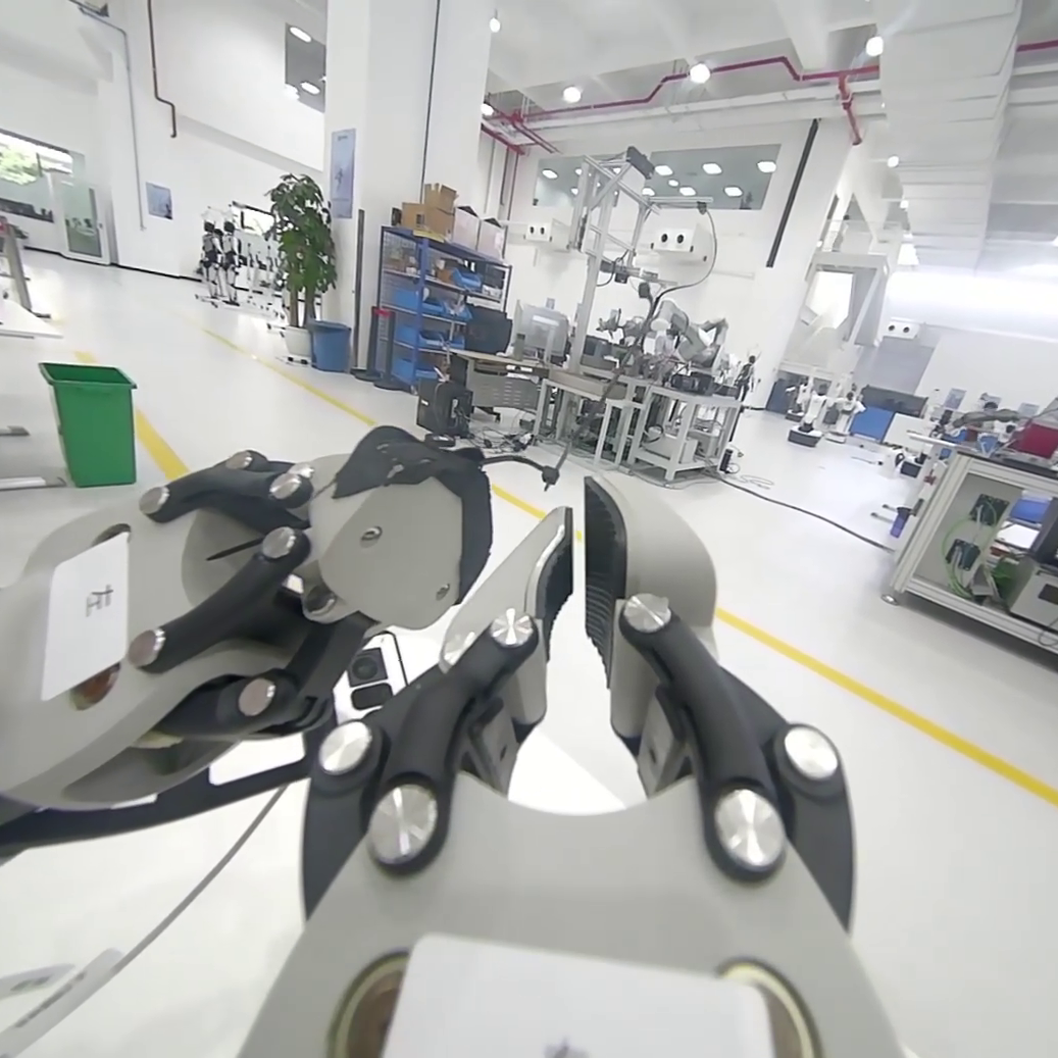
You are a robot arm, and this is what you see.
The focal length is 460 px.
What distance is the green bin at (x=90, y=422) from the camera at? The green bin at (x=90, y=422) lies at roughly 1829mm from the camera.
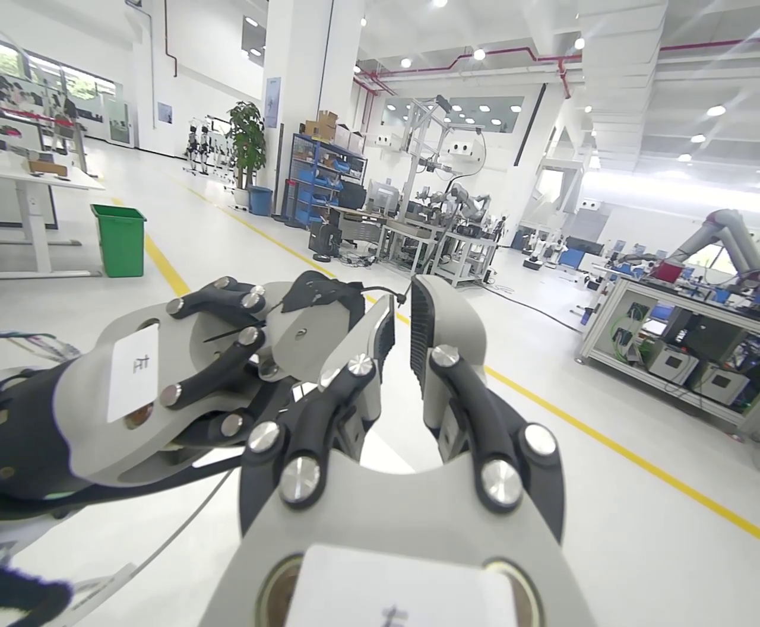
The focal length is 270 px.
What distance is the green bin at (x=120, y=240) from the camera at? The green bin at (x=120, y=240) lies at roughly 1833mm from the camera.
